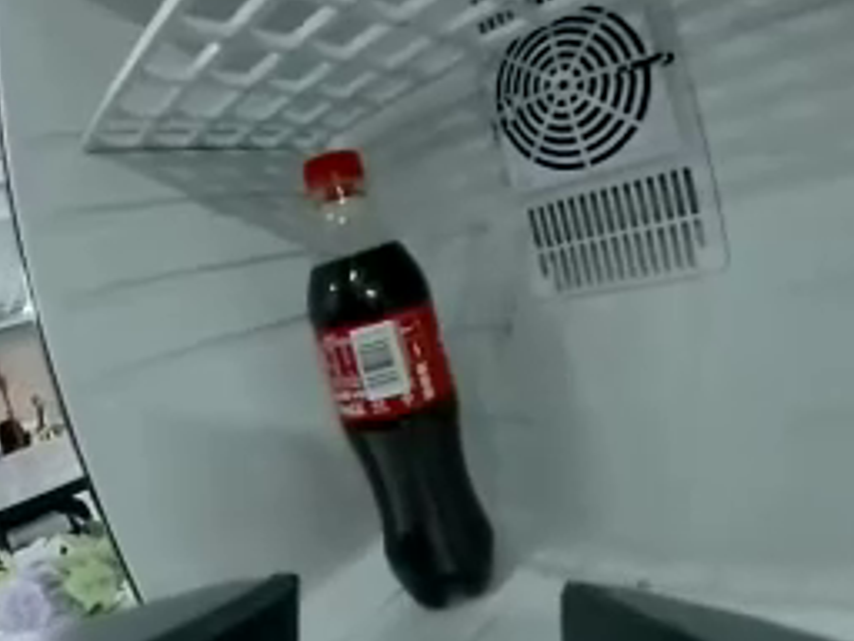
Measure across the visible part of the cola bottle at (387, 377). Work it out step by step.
Real span ≈ 5.7 cm
Endpoints: (331, 394), (446, 361)
Span in pixels = sqrt((446 - 331)^2 + (394 - 361)^2) = 120 px
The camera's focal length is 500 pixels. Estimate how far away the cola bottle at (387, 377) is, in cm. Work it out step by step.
Depth = focal length * real span / span in pixels = 500 * 5.7 / 120 = 23.8 cm
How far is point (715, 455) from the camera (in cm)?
23.7
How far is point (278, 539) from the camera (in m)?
0.279
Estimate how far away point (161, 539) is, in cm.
22.9
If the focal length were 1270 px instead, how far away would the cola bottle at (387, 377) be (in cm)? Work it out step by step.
Depth = focal length * real span / span in pixels = 1270 * 5.7 / 120 = 60.3 cm
